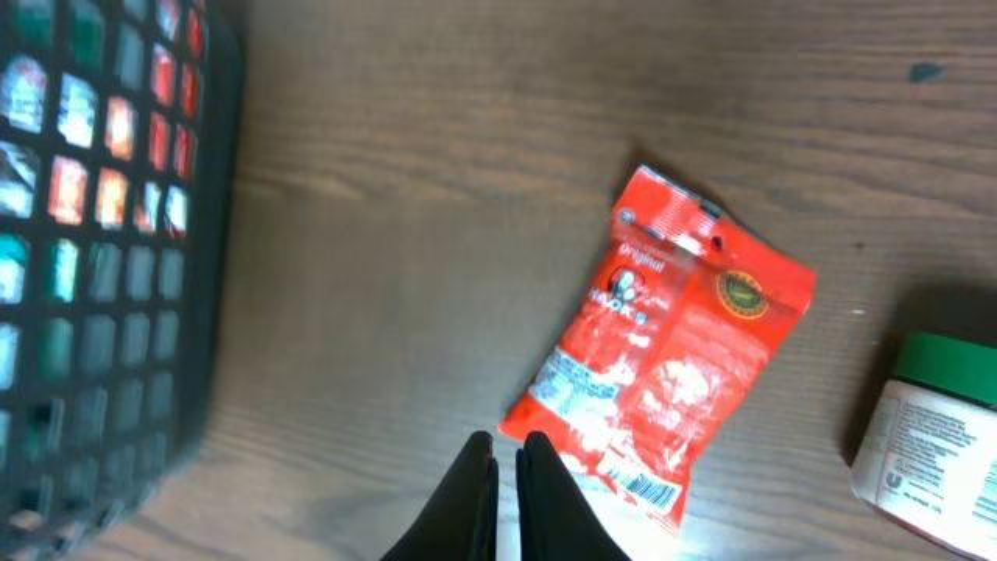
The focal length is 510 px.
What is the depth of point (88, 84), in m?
0.227
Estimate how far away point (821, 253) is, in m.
0.272
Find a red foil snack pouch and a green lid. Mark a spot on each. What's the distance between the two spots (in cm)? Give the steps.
Red foil snack pouch: pixel (697, 296), depth: about 26.5 cm
Green lid: pixel (943, 363), depth: about 22.2 cm
Offset in the image plane: about 9.7 cm
Depth offset = 26.5 - 22.2 = 4.3 cm
Distance = sqrt(offset in the image plane^2 + depth offset^2) = sqrt(9.7^2 + 4.3^2) = 10.6 cm
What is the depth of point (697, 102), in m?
0.287
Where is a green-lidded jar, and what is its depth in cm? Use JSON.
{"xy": [926, 460], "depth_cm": 21.7}
